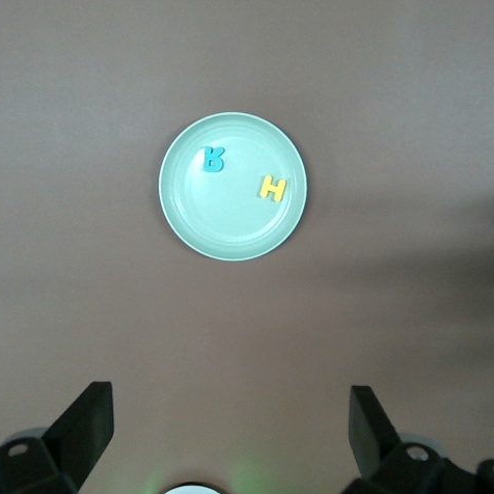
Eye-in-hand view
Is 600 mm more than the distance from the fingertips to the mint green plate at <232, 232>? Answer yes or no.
Yes
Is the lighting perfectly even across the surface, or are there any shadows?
It isn't perfectly even, as there is a soft dark shadow on the right side.
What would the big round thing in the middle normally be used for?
It is normally used for serving or eating food.
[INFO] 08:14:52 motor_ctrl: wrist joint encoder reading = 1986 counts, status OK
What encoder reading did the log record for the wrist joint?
1986 counts
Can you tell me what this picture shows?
A mint green plate holding a blue letter shape and a yellow letter H sits on a plain greyish-brown surface, with dark gripper fingers at the bottom corners.
